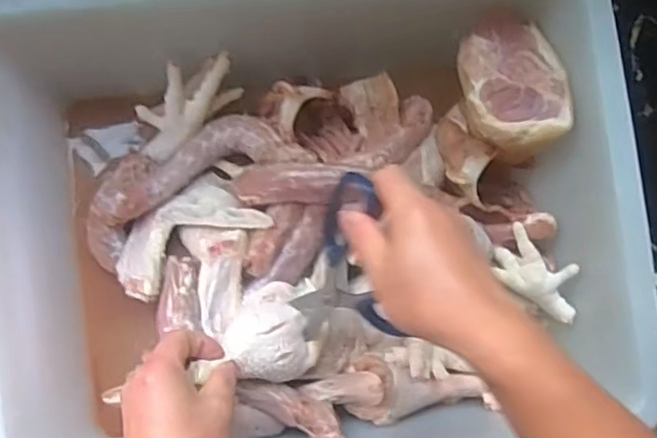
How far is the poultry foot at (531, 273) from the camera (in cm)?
55.9
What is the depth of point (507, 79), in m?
0.53
